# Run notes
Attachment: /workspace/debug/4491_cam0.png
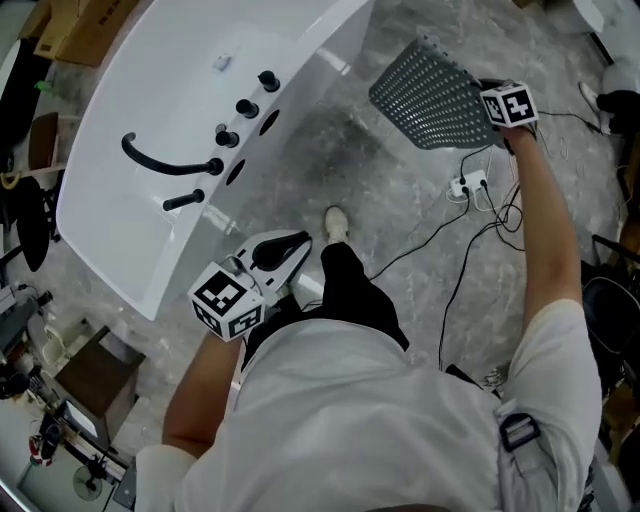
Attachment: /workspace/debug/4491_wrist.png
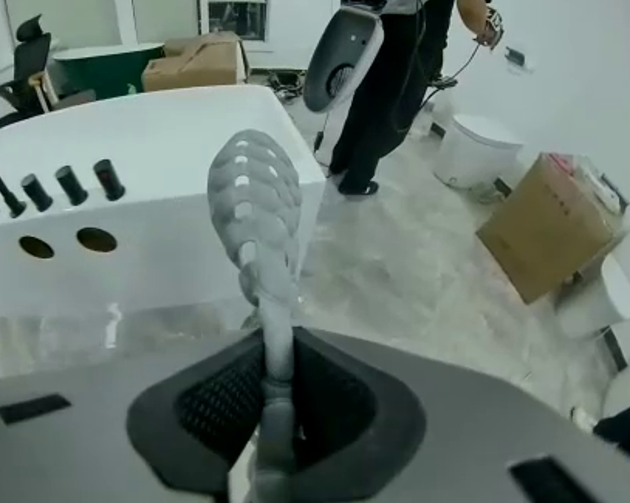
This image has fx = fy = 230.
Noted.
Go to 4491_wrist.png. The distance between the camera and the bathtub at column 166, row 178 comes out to 43.9 cm.
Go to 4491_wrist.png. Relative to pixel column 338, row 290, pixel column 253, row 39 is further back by 123.2 cm.
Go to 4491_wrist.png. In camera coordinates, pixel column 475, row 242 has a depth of 137.1 cm.
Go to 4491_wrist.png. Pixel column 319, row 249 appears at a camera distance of 111.4 cm.
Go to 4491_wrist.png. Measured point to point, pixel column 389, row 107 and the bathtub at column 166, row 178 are 93.9 cm apart.
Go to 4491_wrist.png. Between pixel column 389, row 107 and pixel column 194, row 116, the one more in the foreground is pixel column 194, row 116.
